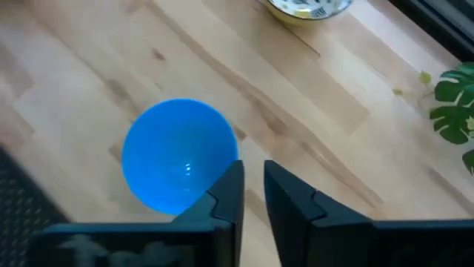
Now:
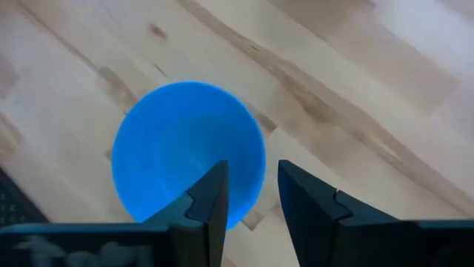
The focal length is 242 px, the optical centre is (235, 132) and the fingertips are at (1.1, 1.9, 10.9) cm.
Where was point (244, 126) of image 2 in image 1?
[223, 134]
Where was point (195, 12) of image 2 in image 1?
[189, 44]
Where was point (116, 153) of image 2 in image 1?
[127, 150]
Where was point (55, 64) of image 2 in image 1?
[67, 73]
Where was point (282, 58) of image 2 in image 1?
[254, 86]
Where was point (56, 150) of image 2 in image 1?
[65, 145]
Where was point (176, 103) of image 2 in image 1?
[174, 114]
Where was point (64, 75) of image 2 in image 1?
[75, 83]
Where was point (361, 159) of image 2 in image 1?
[305, 163]
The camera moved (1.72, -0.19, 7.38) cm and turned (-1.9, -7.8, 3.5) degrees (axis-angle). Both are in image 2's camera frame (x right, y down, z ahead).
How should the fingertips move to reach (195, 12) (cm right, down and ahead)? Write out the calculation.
In image 1: (189, 44)
Lens distortion: small
With the camera's turn undone = (189, 44) rotated by (1.9, 7.8, -3.5) degrees = (217, 38)
Shift in y = 38 - 12 = 26 px
Pixels from centre = 38 - 132 = -94 px
Depth = (focal length * move down - pixels from centre * move ahead) / shift = (242 * (-0.19) - (-94) * 7.38) / 26 = (-45.98 - (-693.72)) / 26 = 647.74 / 26 = 24.9 cm
Right of the camera ~ -4.1 cm
Down from the camera ~ -12.5 cm
From the fingertips = (right, down, depth) - fingertips = (-4.1, -12.5, 24.9) - (1.1, 1.9, 10.9) = (-5.2, -14.4, 14.0) cm
Between the fingers? no
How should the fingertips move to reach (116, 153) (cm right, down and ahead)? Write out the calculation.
In image 1: (127, 150)
Lens distortion: small
With the camera's turn undone = (127, 150) rotated by (1.9, 7.8, -3.5) degrees = (166, 147)
Shift in x = 166 - 116 = 50 px
Pixels from centre = 166 - 235 = -69 px
Depth = (focal length * move right - pixels from centre * move ahead) / shift = (242 * 1.72 - (-69) * 7.38) / 50 = (416.24 - (-509.22)) / 50 = 925.46 / 50 = 18.5 cm
Right of the camera = (x - centre x) * depth / focal length = (116 - 235) * 18.5 / 242 = -9.1 cm
Down from the camera = (y - centre y) * depth / focal length = (153 - 132) * 18.5 / 242 = 1.6 cm
From the fingertips = (right, down, depth) - fingertips = (-9.1, 1.6, 18.5) - (1.1, 1.9, 10.9) = (-10.2, -0.3, 7.6) cm
Between the fingers? no
